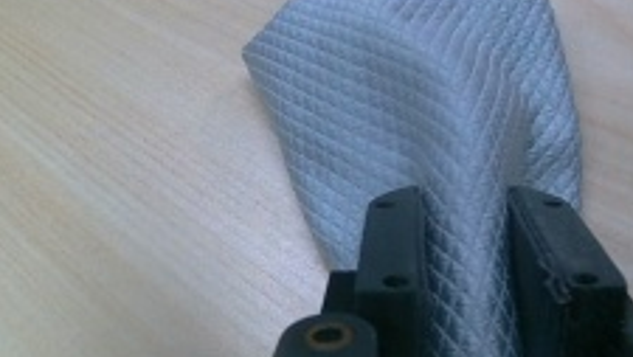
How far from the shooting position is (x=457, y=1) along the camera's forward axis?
0.116 metres

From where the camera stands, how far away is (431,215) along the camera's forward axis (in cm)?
8.7

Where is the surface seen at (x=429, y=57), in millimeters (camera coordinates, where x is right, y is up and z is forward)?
(18, 20, 98)

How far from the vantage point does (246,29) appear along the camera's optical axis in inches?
6.58

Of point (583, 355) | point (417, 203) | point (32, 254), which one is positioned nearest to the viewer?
point (583, 355)

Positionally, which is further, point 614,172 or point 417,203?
point 614,172

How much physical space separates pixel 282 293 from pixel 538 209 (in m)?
0.056

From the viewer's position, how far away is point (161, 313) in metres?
0.122

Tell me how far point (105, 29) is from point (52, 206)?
0.058 metres

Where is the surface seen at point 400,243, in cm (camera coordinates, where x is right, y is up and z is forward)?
(1.1, -0.8, 7.9)

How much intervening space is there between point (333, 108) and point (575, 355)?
0.202ft

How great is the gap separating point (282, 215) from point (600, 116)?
0.239ft

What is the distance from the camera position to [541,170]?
10.2 centimetres

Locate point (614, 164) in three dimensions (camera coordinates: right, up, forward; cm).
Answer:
(6.3, 0.3, 12.1)

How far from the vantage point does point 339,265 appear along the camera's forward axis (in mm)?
104

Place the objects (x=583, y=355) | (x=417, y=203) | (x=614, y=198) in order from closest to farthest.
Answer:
(x=583, y=355)
(x=417, y=203)
(x=614, y=198)

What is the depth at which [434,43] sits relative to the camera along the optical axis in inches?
3.97

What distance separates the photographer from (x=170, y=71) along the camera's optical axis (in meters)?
0.163

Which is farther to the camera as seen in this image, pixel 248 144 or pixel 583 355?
pixel 248 144

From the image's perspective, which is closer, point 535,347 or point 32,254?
point 535,347

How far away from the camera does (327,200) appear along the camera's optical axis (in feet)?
0.357

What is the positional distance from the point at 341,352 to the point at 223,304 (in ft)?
0.197

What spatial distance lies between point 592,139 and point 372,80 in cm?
5.5
